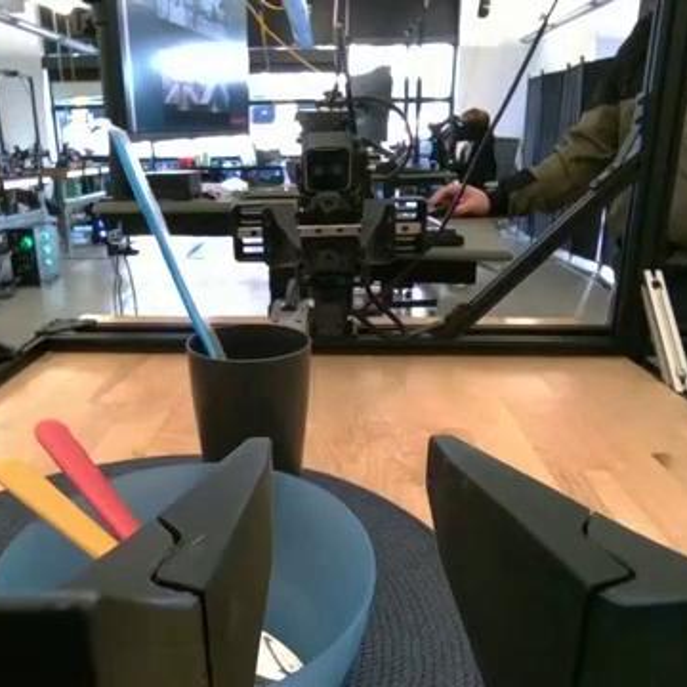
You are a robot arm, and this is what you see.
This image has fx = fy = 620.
In its own frame, the gripper should go toward the yellow handle at pixel [27, 485] by 142 mm to the left and 114 mm down.
Centering the tool tip on the pink handle at pixel [52, 436] calls for a sideways translation of 141 mm to the left.
Ignoring sideways offset, the pink handle at pixel [52, 436] is ahead of the fingertips along the tool axis by 205 mm.
For the fingertips to be even with the yellow handle at pixel [27, 485], the arm must advance 169 mm.
